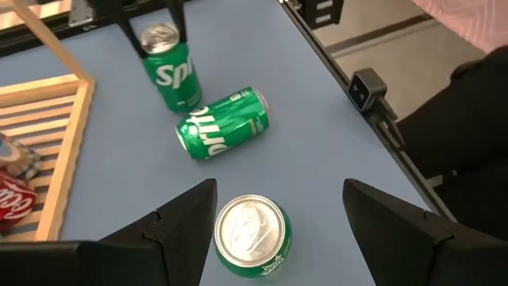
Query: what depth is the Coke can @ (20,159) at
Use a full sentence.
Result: The Coke can @ (20,159) sits 361 millimetres from the camera.
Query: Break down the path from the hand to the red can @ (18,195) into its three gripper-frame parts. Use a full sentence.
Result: The arm brings its fingertips to the red can @ (18,195) by translating the gripper 323 millimetres to the left, 120 millimetres down and 193 millimetres forward.
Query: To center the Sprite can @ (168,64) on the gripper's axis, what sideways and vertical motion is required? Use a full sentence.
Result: Aligning the claw with the Sprite can @ (168,64) in the gripper's own frame takes 121 millimetres to the left and 41 millimetres up.
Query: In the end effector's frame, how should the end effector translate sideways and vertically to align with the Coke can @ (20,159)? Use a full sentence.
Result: Aligning the claw with the Coke can @ (20,159) in the tool frame takes 347 millimetres to the left and 86 millimetres down.
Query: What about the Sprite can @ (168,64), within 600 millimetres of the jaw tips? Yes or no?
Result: Yes
